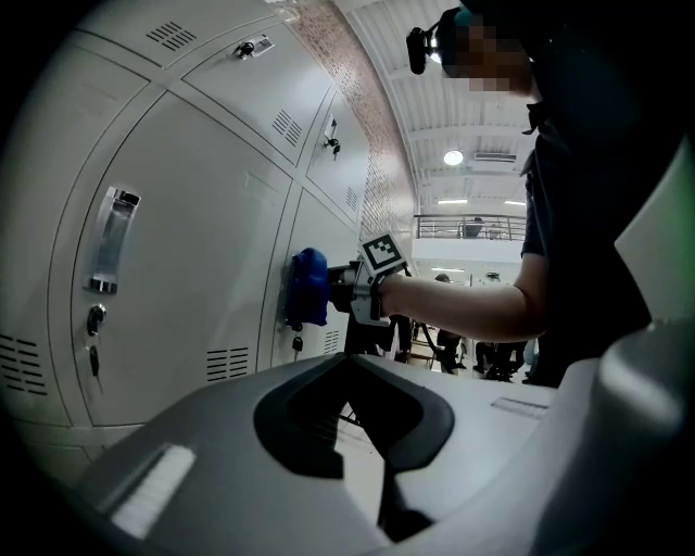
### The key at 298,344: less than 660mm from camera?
yes

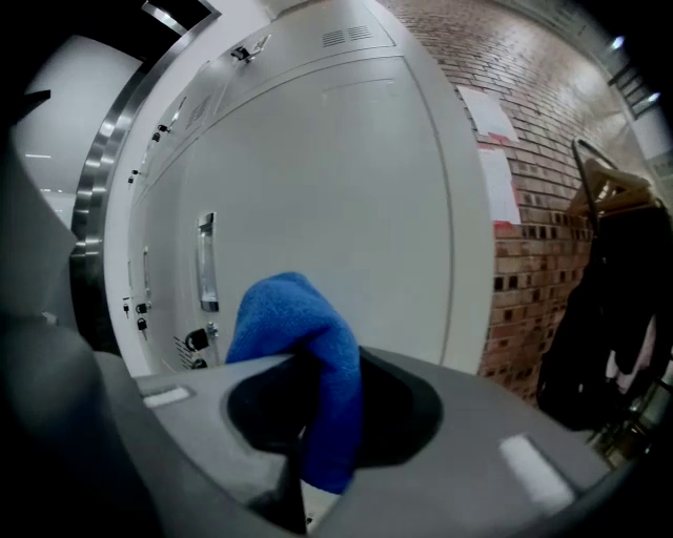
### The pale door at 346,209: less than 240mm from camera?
yes

